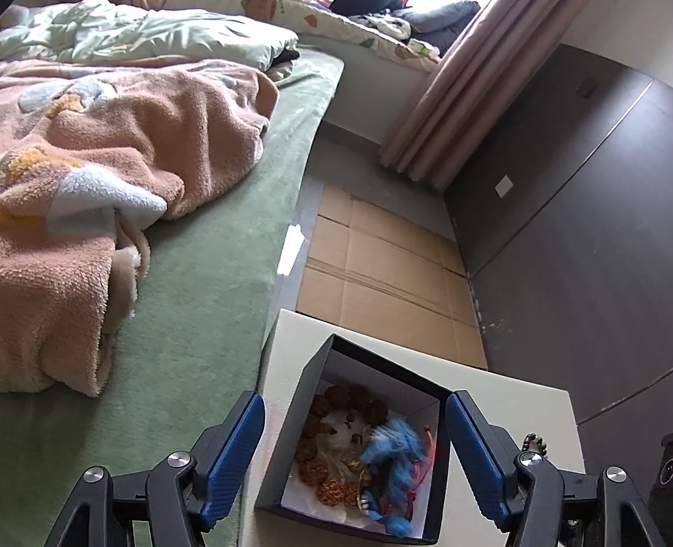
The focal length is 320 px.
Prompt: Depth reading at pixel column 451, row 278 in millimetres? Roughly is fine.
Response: 1236 millimeters.

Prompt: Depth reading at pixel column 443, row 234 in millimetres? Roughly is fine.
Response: 1448 millimeters.

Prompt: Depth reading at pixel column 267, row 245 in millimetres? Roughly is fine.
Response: 322 millimeters.

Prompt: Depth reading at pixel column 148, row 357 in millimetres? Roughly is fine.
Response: 195 millimeters.

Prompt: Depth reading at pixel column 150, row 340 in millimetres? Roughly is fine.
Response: 203 millimeters.

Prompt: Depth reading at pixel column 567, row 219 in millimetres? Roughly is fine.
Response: 845 millimeters.

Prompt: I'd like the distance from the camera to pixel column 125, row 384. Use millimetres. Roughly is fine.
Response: 175 millimeters.

